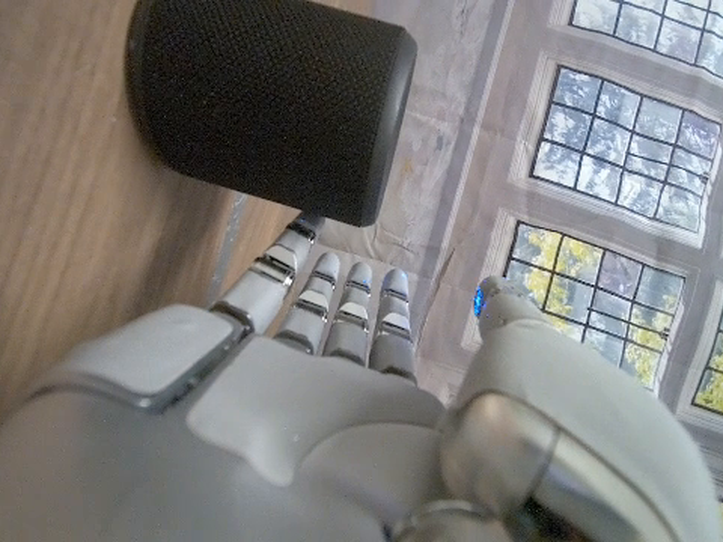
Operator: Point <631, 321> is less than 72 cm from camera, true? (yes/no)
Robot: Yes.
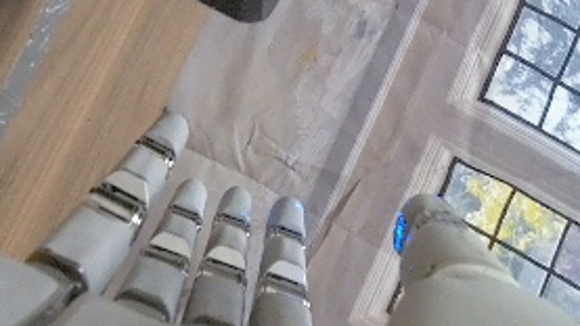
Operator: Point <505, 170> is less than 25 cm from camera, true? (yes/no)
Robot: No.
